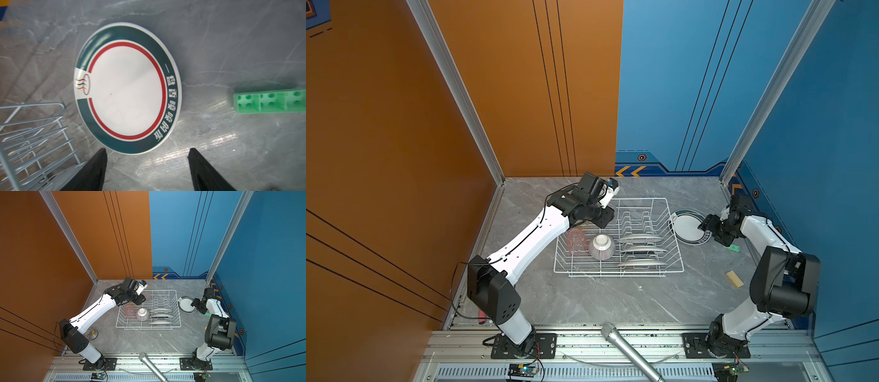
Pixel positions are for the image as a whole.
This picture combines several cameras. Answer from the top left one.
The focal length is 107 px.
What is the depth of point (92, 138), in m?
0.23
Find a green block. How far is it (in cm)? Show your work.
Pixel: (271, 103)
Endpoints: (269, 91), (270, 113)
Span in pixels = √((270 - 269)² + (113 - 91)²) = 22 px
Real span ≈ 2.2 cm
Distance = focal length × real span / span in pixels = 107 × 2.2 / 22 = 10.7 cm
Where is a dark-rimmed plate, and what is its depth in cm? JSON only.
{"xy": [127, 89], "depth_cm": 17.0}
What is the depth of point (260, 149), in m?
0.13
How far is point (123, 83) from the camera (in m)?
0.17
